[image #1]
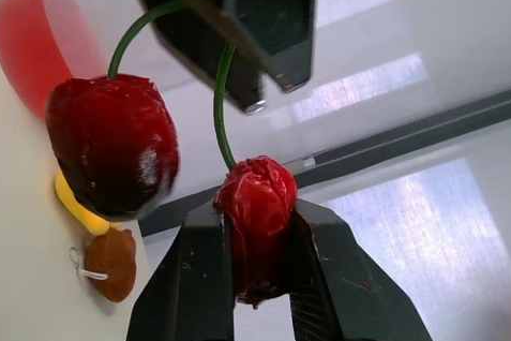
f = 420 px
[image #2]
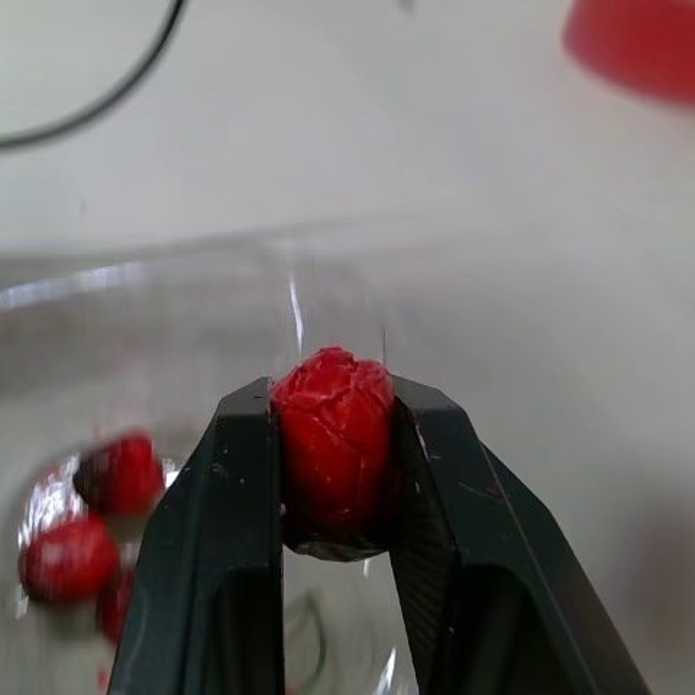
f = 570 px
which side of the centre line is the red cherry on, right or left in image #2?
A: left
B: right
A
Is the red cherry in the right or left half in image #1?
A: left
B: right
A
